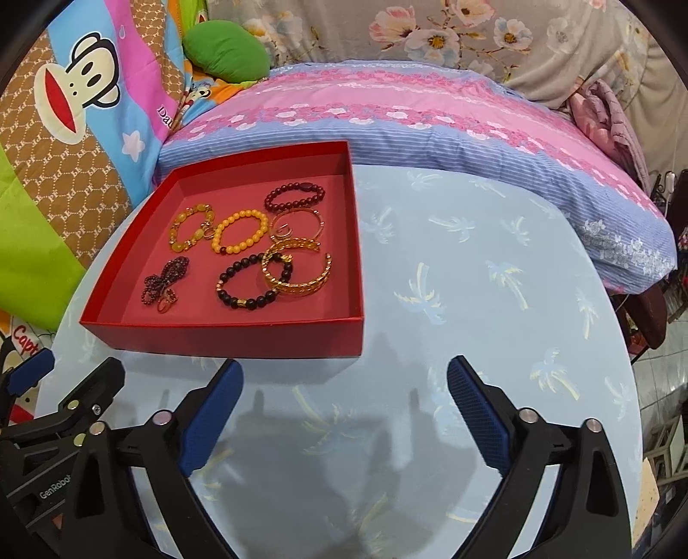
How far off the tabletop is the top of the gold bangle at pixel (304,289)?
0.6 inches

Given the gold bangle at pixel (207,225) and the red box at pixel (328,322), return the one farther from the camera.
the gold bangle

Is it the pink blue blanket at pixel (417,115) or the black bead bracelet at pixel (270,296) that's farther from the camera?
the pink blue blanket

